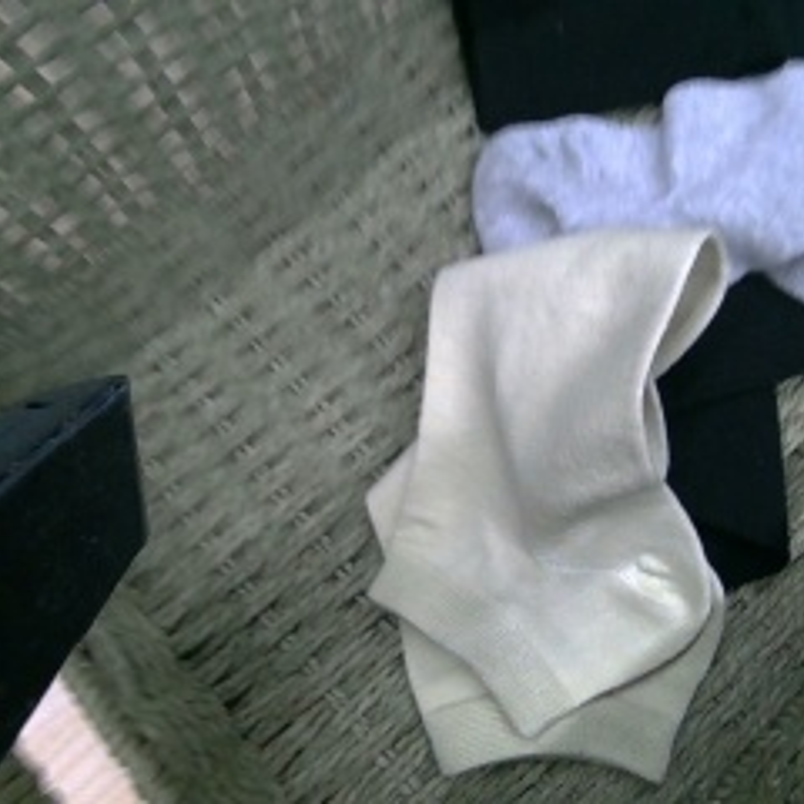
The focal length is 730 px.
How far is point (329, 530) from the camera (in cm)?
22.6
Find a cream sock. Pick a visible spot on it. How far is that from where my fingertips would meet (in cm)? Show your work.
Where the fingertips would meet: at (507, 415), depth: about 11.2 cm
Cream sock: at (544, 574), depth: about 19.6 cm
Forward = object depth - fingertip depth = 19.6 - 11.2 = 8.4 cm
Right of the fingertips: about 1.8 cm
Down from the fingertips: about 4.4 cm
Total distance = sqrt(forward^2 + right^2 + down^2) = sqrt(8.4^2 + 1.8^2 + 4.4^2) = 9.7 cm
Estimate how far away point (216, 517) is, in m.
0.228
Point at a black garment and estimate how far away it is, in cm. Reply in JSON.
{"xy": [567, 58], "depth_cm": 25.4}
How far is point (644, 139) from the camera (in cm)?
24.9
